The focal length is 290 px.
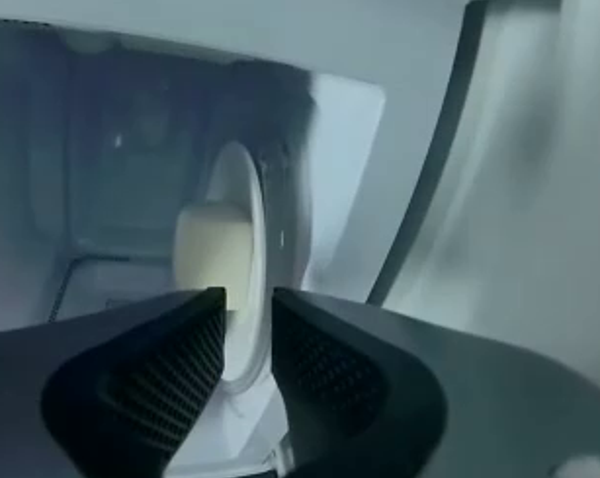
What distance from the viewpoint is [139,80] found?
10.01 inches

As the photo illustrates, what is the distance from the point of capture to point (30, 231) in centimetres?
24.8

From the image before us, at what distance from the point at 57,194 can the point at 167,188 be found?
135mm

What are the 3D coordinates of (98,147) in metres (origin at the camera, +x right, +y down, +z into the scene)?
(-0.231, -0.094, 0.280)

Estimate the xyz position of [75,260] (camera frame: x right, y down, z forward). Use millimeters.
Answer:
(-289, 45, 332)

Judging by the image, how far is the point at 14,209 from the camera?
0.694 feet

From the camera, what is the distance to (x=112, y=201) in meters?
0.322

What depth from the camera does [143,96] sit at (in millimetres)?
266

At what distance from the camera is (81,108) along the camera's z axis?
0.247m

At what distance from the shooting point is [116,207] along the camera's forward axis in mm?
327

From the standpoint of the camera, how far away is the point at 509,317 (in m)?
0.118

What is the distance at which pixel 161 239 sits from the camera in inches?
14.51

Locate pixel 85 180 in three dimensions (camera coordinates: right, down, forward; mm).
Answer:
(-256, -57, 295)
